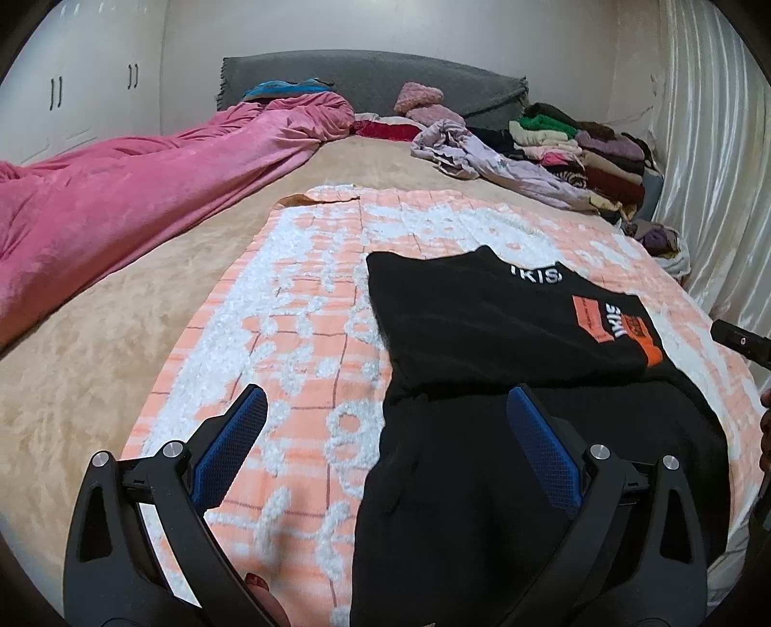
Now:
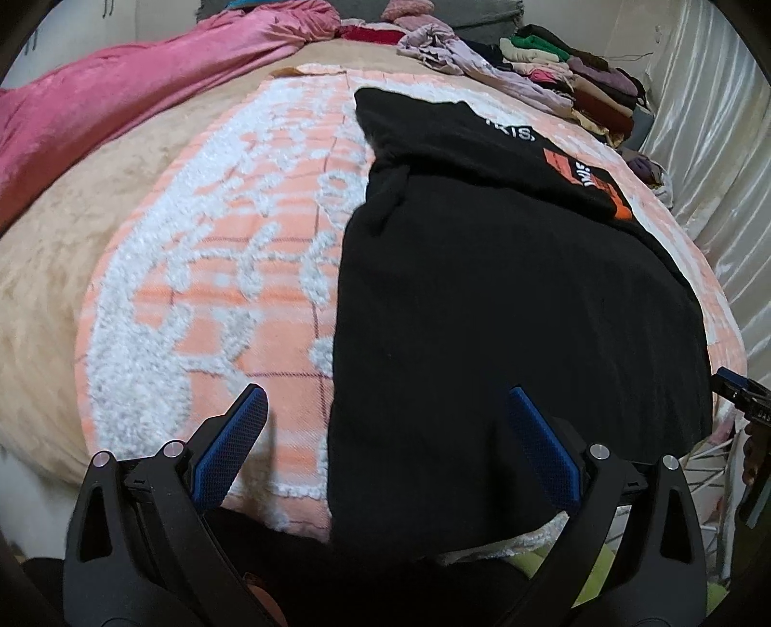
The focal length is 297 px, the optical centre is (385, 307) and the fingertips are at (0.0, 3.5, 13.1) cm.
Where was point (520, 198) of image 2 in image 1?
[546, 395]
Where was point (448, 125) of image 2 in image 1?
[470, 304]
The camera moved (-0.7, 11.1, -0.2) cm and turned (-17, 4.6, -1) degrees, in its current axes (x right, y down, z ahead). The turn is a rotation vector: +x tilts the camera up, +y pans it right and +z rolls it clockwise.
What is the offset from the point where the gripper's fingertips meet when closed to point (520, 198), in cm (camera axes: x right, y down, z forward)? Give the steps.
In image 1: (546, 395)
Lens distortion: too large to triangulate
Depth by eye ≈ 23.4 cm
Right of the camera ≈ 12.1 cm
Down from the camera ≈ -9.7 cm
Offset = (right, down, depth) − fingertips = (12.1, -9.7, 23.4) − (0.0, 3.5, 13.1) = (12.1, -13.2, 10.3) cm
If I closed now, would that point be between the fingertips? no
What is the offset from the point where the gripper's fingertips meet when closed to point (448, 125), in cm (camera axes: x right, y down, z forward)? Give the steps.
In image 1: (470, 304)
Lens distortion: too large to triangulate
Depth by eye ≈ 26.3 cm
Right of the camera ≈ 6.6 cm
Down from the camera ≈ -18.9 cm
Offset = (right, down, depth) − fingertips = (6.6, -18.9, 26.3) − (0.0, 3.5, 13.1) = (6.6, -22.4, 13.2) cm
If I closed now, would that point be between the fingertips? no
